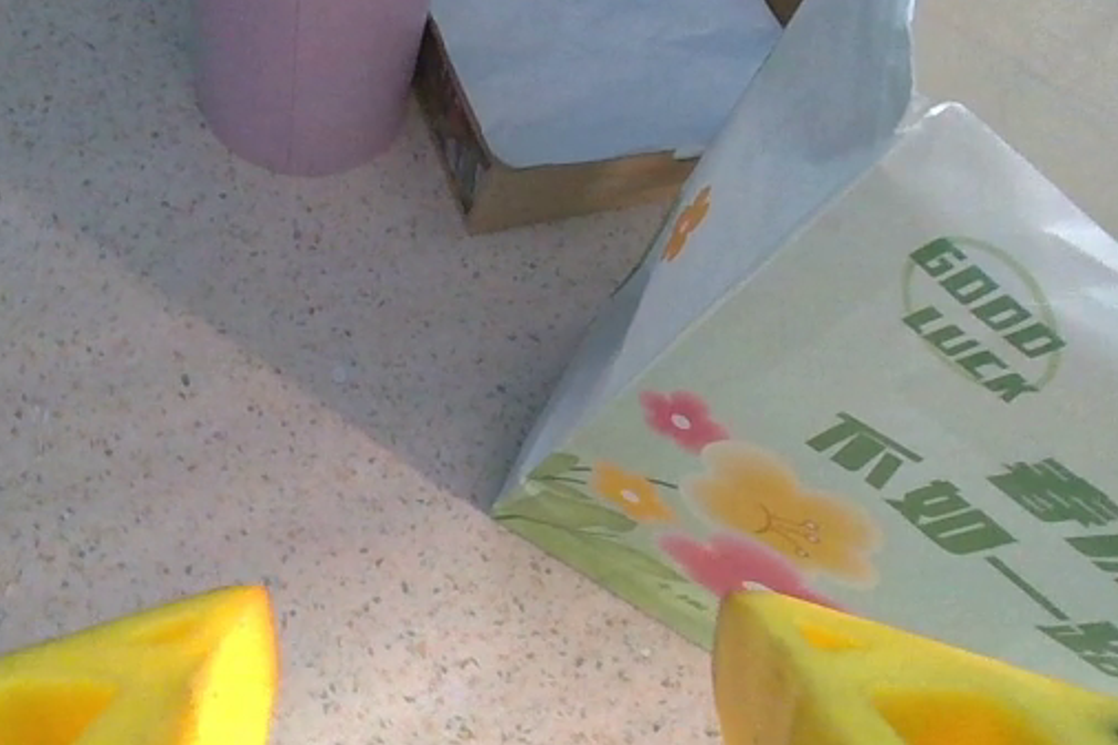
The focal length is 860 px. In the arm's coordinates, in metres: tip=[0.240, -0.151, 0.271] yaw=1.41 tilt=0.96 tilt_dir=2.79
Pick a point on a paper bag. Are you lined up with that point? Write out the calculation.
Paper bag: pixel (882, 387)
Going straight down, the gripper lands at: (318, 715)
Gap right in the image ≈ 0.090 m
Gap up in the image ≈ 0.054 m
Image right, in the arm's axes = (cos(yaw), sin(yaw)) = (cos(1.41), sin(1.41)) = (0.160, 0.987)
Image up, in the arm's axes = (-sin(yaw), cos(yaw)) = (-0.987, 0.160)
Move = gap right × image right + gap up × image up = 0.090 × (0.160, 0.987) + 0.054 × (-0.987, 0.160) = (-0.039, 0.097) m
New position = tip + move = (0.240, -0.151) + (-0.039, 0.097) = (0.201, -0.054) m
Length of the move = √((-0.039)² + 0.097²) = 0.105 m
Lined up (within 0.02 m)? 0.105 ≥ 0.02, so no
